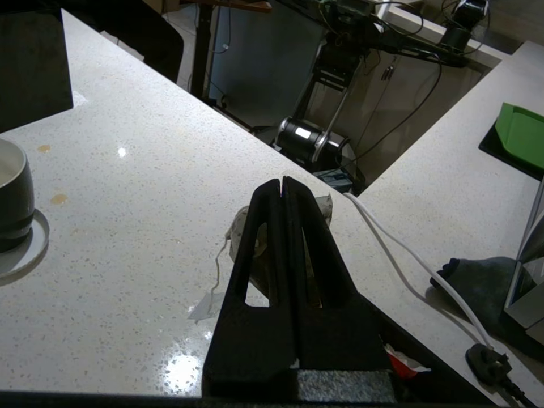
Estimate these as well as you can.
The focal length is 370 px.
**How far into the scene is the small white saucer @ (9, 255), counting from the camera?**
In this image, the depth of the small white saucer @ (9, 255) is roughly 14.3 in.

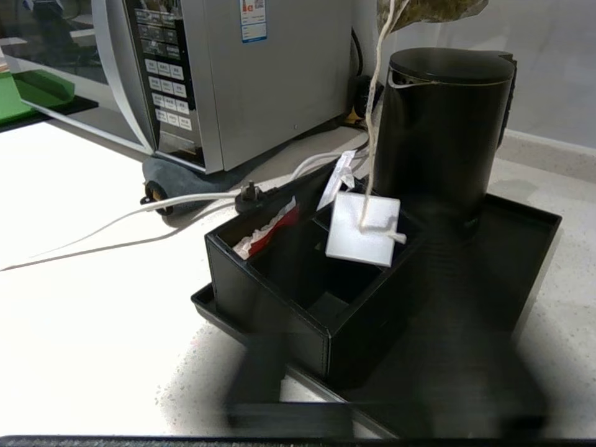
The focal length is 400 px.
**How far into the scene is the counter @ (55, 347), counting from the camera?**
In this image, the depth of the counter @ (55, 347) is roughly 13.3 in.

